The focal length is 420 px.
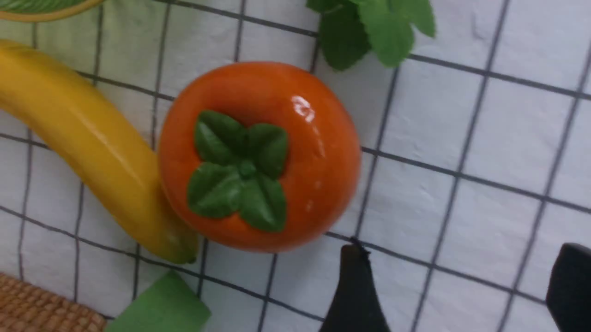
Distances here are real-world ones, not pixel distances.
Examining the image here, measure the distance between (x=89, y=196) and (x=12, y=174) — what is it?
2.15 inches

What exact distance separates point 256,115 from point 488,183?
0.115 m

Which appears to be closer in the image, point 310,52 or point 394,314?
point 394,314

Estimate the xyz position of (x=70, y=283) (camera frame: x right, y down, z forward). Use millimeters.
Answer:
(-140, 69, 257)

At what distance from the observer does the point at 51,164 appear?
247 millimetres

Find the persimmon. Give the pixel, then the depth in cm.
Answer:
[258,156], 15.6 cm

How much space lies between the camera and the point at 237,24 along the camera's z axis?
209 millimetres

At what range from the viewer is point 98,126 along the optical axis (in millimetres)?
206

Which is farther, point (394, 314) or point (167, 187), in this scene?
point (167, 187)

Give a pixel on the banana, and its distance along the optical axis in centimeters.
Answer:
(87, 142), 20.2 centimeters

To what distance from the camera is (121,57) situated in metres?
0.226

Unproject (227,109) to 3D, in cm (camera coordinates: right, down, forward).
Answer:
(-2.7, -2.3, 15.8)

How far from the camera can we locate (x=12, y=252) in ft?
0.870

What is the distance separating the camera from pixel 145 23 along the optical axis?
0.721ft

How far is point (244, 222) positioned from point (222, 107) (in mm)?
44

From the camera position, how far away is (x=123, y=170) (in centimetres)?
20.1

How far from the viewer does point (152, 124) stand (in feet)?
0.749

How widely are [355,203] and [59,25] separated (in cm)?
18.7

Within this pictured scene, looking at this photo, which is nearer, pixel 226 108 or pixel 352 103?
pixel 226 108
